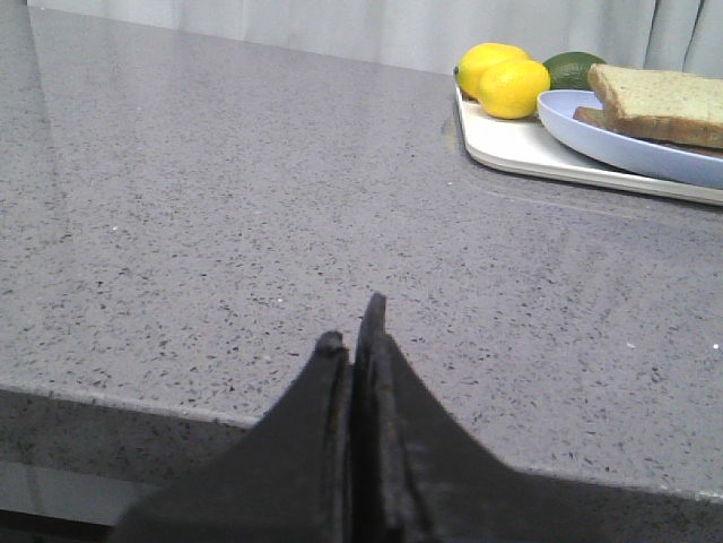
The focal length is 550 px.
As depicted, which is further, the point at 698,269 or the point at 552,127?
the point at 552,127

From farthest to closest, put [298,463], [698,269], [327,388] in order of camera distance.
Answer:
1. [698,269]
2. [327,388]
3. [298,463]

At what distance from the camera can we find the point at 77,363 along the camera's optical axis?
19.8cm

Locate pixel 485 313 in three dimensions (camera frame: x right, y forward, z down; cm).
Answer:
(5.7, 26.0, 3.2)

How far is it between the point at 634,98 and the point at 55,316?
444 millimetres

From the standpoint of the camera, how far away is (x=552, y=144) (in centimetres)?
51.5

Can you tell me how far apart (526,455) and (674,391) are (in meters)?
0.083

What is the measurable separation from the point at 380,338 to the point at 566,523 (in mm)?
59

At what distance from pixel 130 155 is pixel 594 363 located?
11.96 inches

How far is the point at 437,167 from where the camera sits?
16.74 inches

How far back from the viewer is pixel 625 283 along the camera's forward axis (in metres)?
0.304

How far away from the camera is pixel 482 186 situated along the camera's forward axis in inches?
15.82

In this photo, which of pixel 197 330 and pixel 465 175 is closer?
pixel 197 330

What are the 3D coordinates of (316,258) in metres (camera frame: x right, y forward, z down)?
(-0.023, 0.284, 0.006)

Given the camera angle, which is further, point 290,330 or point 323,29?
point 323,29

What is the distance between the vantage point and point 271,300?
0.246m

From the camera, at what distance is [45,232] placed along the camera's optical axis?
0.888 ft

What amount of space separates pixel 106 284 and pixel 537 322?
19.4 cm

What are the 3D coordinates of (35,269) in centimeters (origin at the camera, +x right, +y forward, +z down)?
(-14.2, 24.3, 1.0)

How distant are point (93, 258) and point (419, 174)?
0.230m

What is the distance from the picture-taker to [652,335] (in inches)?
10.38

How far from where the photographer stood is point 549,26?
716 mm

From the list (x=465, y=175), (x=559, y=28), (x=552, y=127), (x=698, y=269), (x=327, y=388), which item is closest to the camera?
(x=327, y=388)
